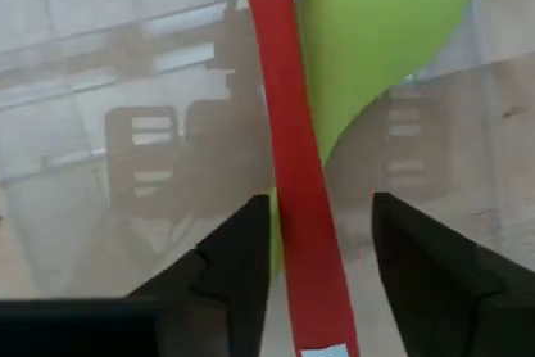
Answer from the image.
Operator: Is a rightward move in the image the correct choice for getting from the red spatula located at x=282, y=93 to the green spoon located at x=391, y=9?
Robot: Yes
Operator: If the red spatula located at x=282, y=93 were pulled directly toward the green spoon located at x=391, y=9, would it move to the left or right in the image?
Robot: Right
